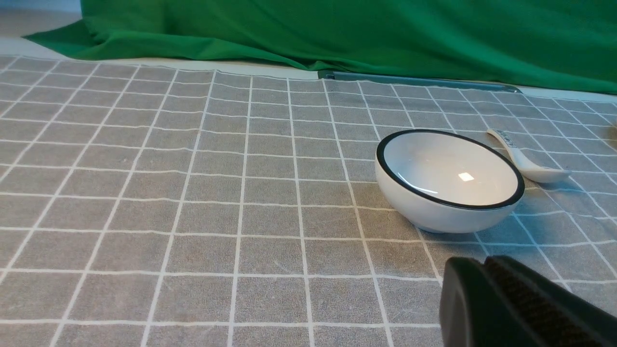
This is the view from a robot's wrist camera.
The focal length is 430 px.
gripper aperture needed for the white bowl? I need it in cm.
Around 10.7 cm.
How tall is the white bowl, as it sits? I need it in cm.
Around 5.2 cm.
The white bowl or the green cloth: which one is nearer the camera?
The white bowl.
